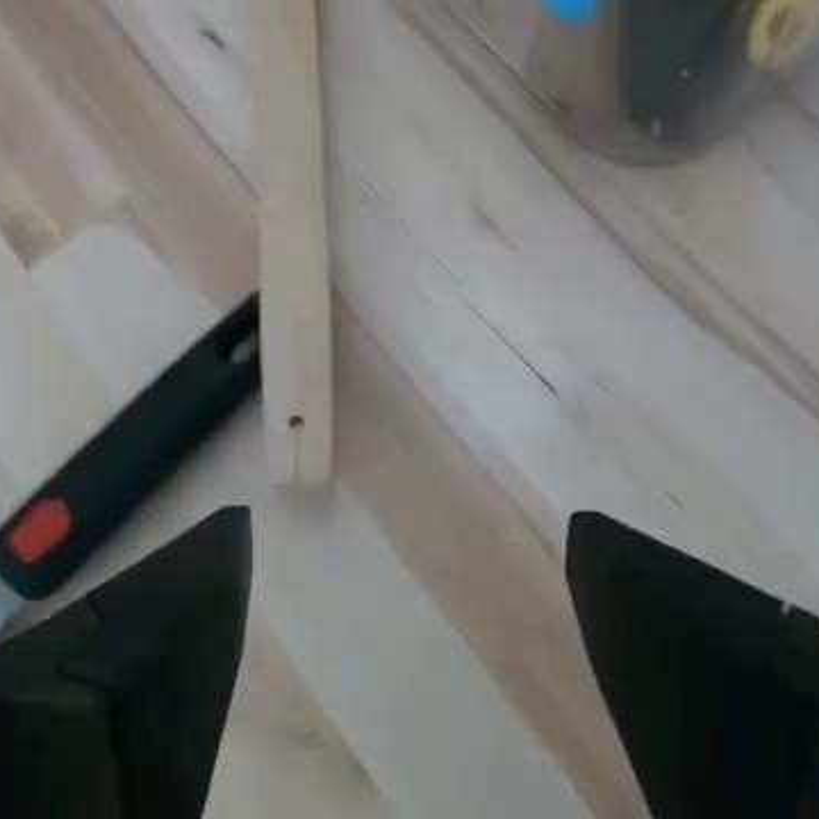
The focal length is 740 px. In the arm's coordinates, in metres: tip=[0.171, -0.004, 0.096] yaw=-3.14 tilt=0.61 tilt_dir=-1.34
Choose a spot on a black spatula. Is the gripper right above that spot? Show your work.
Black spatula: pixel (105, 501)
Spot straight below the gripper: (437, 564)
Gap right in the image ≈ -0.097 m
Gap up in the image ≈ 0.017 m
Image right, in the arm's axes = (cos(yaw), sin(yaw)) = (cos(-3.14), sin(-3.14)) = (-1.000, -0.002)
Image up, in the arm's axes = (-sin(yaw), cos(yaw)) = (0.002, -1.000)
Move = gap right * image right + gap up * image up = -0.097 * (-1.000, -0.002) + 0.017 * (0.002, -1.000) = (0.097, -0.017) m
New position = tip + move = (0.171, -0.004) + (0.097, -0.017) = (0.268, -0.021) m
Distance to move = sqrt(0.097^2 + (-0.017)^2) = 0.098 m
Lined up (within 0.02 m)? 0.098 >= 0.02, so no
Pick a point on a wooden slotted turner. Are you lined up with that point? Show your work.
Wooden slotted turner: pixel (292, 342)
Spot straight below the gripper: (437, 564)
Gap right in the image ≈ -0.040 m
Gap up in the image ≈ 0.062 m
Image right, in the arm's axes = (cos(yaw), sin(yaw)) = (cos(-3.14), sin(-3.14)) = (-1.000, -0.002)
Image up, in the arm's axes = (-sin(yaw), cos(yaw)) = (0.002, -1.000)
Move = gap right * image right + gap up * image up = -0.040 * (-1.000, -0.002) + 0.062 * (0.002, -1.000) = (0.040, -0.062) m
New position = tip + move = (0.171, -0.004) + (0.040, -0.062) = (0.211, -0.066) m
Distance to move = sqrt(0.040^2 + (-0.062)^2) = 0.074 m
Lined up (within 0.02 m)? 0.074 >= 0.02, so no
